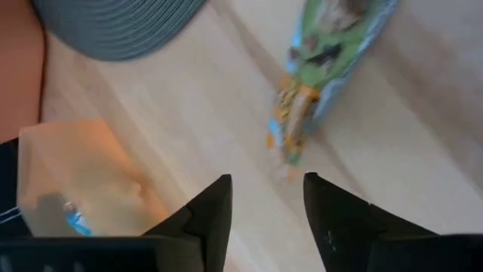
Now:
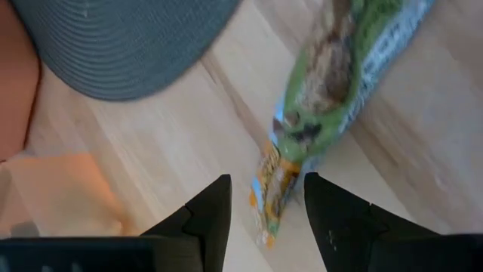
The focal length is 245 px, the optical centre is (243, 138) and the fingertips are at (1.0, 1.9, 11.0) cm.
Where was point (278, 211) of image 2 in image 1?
[299, 140]
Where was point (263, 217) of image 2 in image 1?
[282, 152]
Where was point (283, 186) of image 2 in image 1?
[303, 112]
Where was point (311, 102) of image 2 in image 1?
[332, 18]
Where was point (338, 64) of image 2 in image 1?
out of view
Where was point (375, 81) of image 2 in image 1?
out of view
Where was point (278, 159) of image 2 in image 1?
[296, 87]
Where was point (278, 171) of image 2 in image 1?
[298, 99]
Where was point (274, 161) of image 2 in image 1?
[291, 92]
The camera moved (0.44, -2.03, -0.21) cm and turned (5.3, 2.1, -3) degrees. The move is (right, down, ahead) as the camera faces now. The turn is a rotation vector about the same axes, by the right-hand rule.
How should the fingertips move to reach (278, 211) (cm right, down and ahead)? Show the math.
Same point in image 1: (299, 140)
Lens distortion: small
Corrected for the turn = (299, 140) rotated by (-5.3, -2.1, 3) degrees = (289, 165)
Disparity in y = 165 - 211 = -46 px
Pixels from centre = 165 - 138 = 27 px
Depth = (focal length · move down - pixels from centre · move ahead) / disparity = (245 · (-2.03) - 27 · (-0.21)) / (-46) = (-497.35 - (-5.67)) / (-46) = -491.68 / (-46) = 10.7 cm
Right of the camera = (x - centre x) · depth / focal length = (278 - 243) · 10.7 / 245 = 1.5 cm
Down from the camera = (y - centre y) · depth / focal length = (211 - 138) · 10.7 / 245 = 3.2 cm
Offset = (right, down, depth) - fingertips = (1.5, 3.2, 10.7) - (1.0, 1.9, 11.0) = (0.5, 1.3, -0.3) cm
If I closed now, would that point be between the fingertips? maybe
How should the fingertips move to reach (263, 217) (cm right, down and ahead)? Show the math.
Same point in image 1: (282, 152)
Lens distortion: small
Corrected for the turn = (282, 152) rotated by (-5.3, -2.1, 3) degrees = (272, 177)
Disparity in y = 177 - 217 = -40 px
Pixels from centre = 177 - 138 = 39 px
Depth = (focal length · move down - pixels from centre · move ahead) / disparity = (245 · (-2.03) - 39 · (-0.21)) / (-40) = (-497.35 - (-8.19)) / (-40) = -489.16 / (-40) = 12.2 cm
Right of the camera = (x - centre x) · depth / focal length = (263 - 243) · 12.2 / 245 = 1.0 cm
Down from the camera = (y - centre y) · depth / focal length = (217 - 138) · 12.2 / 245 = 3.9 cm
Offset = (right, down, depth) - fingertips = (1.0, 3.9, 12.2) - (1.0, 1.9, 11.0) = (0.0, 2.0, 1.2) cm
If I closed now, would that point be between the fingertips? no
